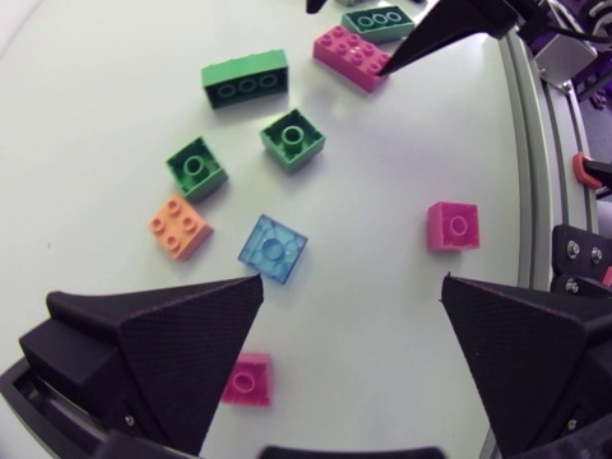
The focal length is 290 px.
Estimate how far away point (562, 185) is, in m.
0.20
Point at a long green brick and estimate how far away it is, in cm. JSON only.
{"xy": [245, 78], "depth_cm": 18.5}
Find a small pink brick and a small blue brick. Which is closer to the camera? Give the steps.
Small pink brick: at (249, 388), depth: about 13.9 cm
Small blue brick: at (274, 246), depth: about 16.7 cm
Compare the depths: 13.9 < 16.7
Answer: small pink brick
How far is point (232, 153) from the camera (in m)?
0.19
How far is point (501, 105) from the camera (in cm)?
25.3
